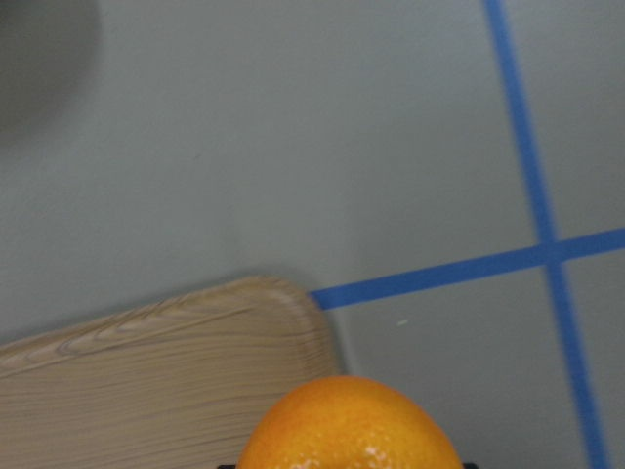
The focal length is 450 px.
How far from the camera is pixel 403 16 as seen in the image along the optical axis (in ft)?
0.801

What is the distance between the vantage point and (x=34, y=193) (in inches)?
9.10

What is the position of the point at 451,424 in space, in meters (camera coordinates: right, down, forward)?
(0.066, 0.089, 0.216)

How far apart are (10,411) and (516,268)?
0.249m

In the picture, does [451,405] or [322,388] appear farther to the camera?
[451,405]

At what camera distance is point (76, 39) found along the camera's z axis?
242mm

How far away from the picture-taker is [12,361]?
0.688ft

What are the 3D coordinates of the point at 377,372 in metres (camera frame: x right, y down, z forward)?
(0.031, 0.065, 0.219)

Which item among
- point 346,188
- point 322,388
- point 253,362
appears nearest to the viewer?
point 322,388

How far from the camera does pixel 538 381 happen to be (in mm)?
218

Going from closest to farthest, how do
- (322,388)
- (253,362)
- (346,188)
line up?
(322,388), (253,362), (346,188)

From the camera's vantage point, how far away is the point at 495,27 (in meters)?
0.243

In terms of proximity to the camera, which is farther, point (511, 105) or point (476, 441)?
point (511, 105)

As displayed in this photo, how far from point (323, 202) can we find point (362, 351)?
2.99 inches

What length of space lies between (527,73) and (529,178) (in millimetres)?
57

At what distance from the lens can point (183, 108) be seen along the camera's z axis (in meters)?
0.237

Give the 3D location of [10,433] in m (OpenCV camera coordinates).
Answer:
(-0.138, 0.089, 0.205)

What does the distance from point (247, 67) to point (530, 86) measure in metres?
0.150

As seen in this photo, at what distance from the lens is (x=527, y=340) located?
0.221 metres

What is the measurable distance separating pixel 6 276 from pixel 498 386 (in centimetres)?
24.7

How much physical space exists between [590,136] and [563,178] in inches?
1.08

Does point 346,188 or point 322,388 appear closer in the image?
point 322,388

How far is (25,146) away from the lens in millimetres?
235
